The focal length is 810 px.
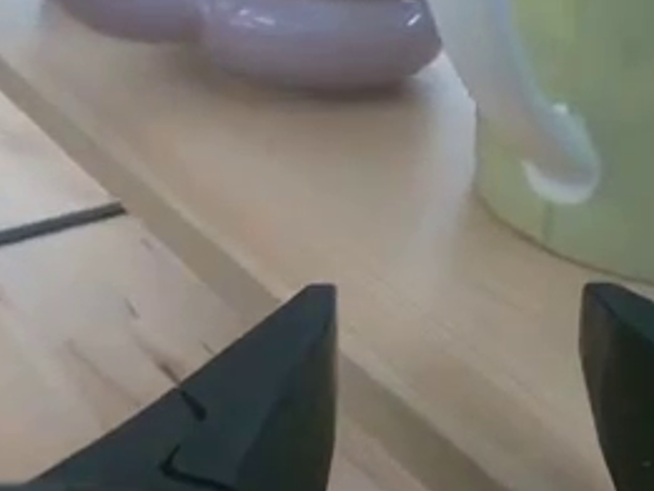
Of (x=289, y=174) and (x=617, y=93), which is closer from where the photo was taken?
(x=617, y=93)

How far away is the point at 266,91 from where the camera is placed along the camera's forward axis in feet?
0.784

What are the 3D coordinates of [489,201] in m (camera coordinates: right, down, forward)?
(0.037, -0.010, 0.182)

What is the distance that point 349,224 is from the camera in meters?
0.175

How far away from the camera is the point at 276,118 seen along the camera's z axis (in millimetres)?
221

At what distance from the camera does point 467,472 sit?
0.396 ft

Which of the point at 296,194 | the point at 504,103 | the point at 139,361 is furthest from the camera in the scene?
the point at 139,361

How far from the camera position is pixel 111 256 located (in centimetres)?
43.0

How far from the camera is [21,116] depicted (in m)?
0.573

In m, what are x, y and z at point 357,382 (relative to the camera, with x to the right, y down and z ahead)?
(0.005, 0.022, 0.137)

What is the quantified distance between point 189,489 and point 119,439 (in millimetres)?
11

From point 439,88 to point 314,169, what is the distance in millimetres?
76

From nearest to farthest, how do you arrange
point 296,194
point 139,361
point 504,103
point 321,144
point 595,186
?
point 504,103
point 595,186
point 296,194
point 321,144
point 139,361

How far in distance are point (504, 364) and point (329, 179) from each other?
0.072 metres

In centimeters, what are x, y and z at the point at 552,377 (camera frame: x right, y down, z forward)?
(3.8, 2.2, 13.5)

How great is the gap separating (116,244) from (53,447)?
0.145 m

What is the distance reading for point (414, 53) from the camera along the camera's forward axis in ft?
0.764

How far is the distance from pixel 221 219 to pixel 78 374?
203mm

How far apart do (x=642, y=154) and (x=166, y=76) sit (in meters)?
0.147

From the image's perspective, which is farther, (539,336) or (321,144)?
(321,144)

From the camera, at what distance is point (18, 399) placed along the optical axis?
1.106 feet

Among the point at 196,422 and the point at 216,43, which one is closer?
the point at 196,422

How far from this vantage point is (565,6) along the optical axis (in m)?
0.138
